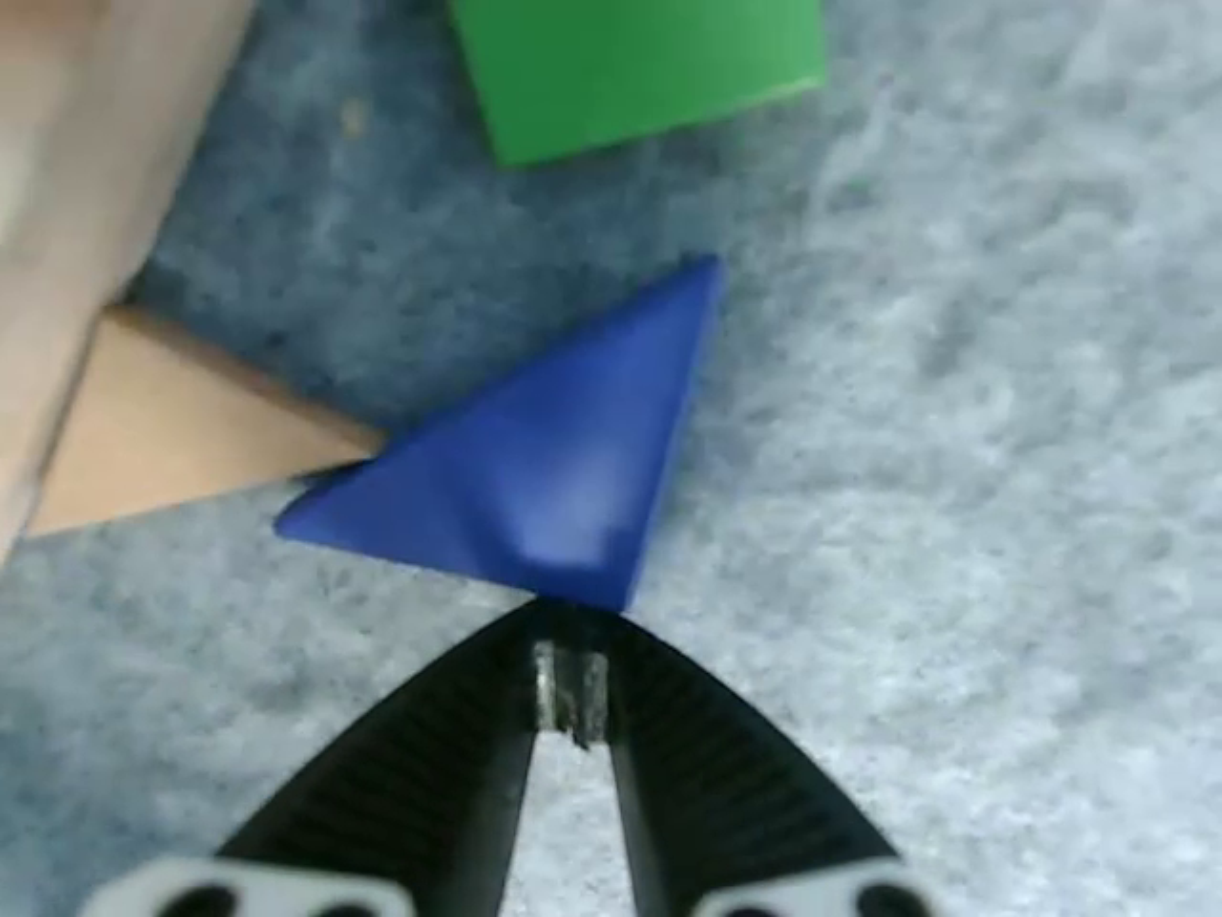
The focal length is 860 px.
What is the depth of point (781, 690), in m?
0.128
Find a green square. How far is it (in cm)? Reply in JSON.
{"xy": [638, 67], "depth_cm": 8.6}
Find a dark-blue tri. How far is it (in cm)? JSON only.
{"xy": [545, 469], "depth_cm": 10.7}
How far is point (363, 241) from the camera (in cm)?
10.3
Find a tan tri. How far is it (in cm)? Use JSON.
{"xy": [172, 447], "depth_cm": 10.5}
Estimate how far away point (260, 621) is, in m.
0.126
